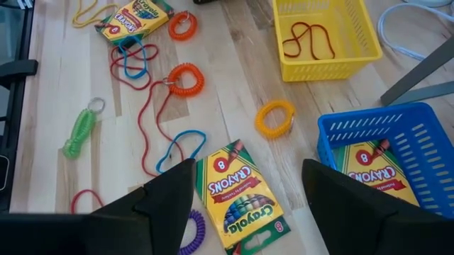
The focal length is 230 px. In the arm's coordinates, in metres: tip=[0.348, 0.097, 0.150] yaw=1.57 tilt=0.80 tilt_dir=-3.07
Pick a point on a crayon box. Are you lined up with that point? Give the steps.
Crayon box: pixel (237, 195)
Where the gripper would land if lowered straight down: (247, 205)
Gap right in the image ~ -0.010 m
Gap up in the image ~ 0.011 m
Image right, in the arm's axes = (cos(yaw), sin(yaw)) = (cos(1.57), sin(1.57)) = (0.001, 1.000)
Image up, in the arm's axes = (-sin(yaw), cos(yaw)) = (-1.000, 0.001)
Move = gap right * image right + gap up * image up = -0.010 * (0.001, 1.000) + 0.011 * (-1.000, 0.001) = (-0.011, -0.010) m
Goal = tip + move = (0.348, 0.097) + (-0.011, -0.010) = (0.337, 0.087) m
Distance to move = sqrt((-0.011)**2 + (-0.010)**2) = 0.015 m
Lined up (within 0.02 m)? 0.015 < 0.02, so yes
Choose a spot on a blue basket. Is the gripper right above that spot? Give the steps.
Blue basket: pixel (397, 142)
Where the gripper would land if lowered straight down: (247, 205)
Gap right in the image ~ 0.170 m
Gap up in the image ~ 0.065 m
Image right, in the arm's axes = (cos(yaw), sin(yaw)) = (cos(1.57), sin(1.57)) = (0.001, 1.000)
Image up, in the arm's axes = (-sin(yaw), cos(yaw)) = (-1.000, 0.001)
Move = gap right * image right + gap up * image up = 0.170 * (0.001, 1.000) + 0.065 * (-1.000, 0.001) = (-0.065, 0.170) m
Goal = tip + move = (0.348, 0.097) + (-0.065, 0.170) = (0.283, 0.267) m
Distance to move = sqrt((-0.065)**2 + 0.170**2) = 0.182 m
Lined up (within 0.02 m)? 0.182 >= 0.02, so no
